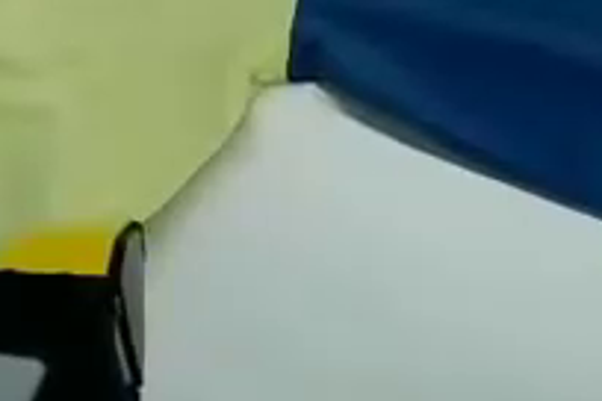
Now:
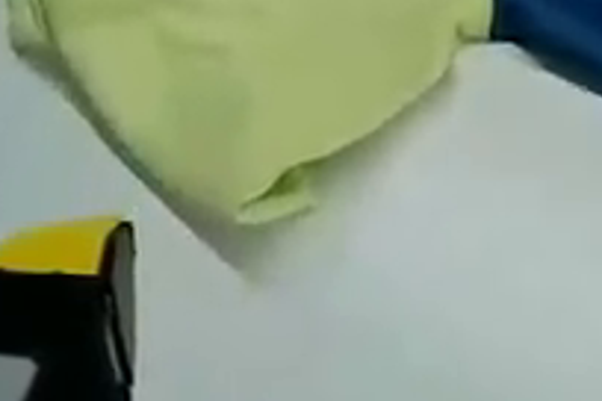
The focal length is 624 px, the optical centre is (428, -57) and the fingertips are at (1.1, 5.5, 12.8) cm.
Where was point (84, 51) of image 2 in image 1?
out of view
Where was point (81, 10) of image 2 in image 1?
out of view
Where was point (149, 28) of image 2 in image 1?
out of view
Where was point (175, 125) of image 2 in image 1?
[0, 205]
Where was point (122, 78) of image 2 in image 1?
out of view
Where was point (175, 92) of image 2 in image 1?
[1, 168]
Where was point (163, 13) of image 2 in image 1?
out of view
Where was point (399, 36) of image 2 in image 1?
[205, 80]
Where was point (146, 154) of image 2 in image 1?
out of view
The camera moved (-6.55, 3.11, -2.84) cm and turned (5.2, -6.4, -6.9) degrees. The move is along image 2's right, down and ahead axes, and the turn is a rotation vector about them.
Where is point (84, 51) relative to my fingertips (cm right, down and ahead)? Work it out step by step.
In image 1: out of view, so can't triangulate
Depth ≈ 28.0 cm
Right of the camera ≈ -17.6 cm
Down from the camera ≈ 5.5 cm
Offset = (right, down, depth) - fingertips = (-17.6, 5.5, 28.0) - (1.1, 5.5, 12.8) = (-18.7, 0.0, 15.2) cm
Would closing now pinch that exact spot? no
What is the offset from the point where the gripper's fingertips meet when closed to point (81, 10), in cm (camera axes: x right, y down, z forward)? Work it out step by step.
In image 1: out of view, so can't triangulate
Depth ≈ 29.7 cm
Right of the camera ≈ -18.7 cm
Down from the camera ≈ 3.6 cm
Offset = (right, down, depth) - fingertips = (-18.7, 3.6, 29.7) - (1.1, 5.5, 12.8) = (-19.8, -1.9, 16.9) cm
Would closing now pinch that exact spot? no
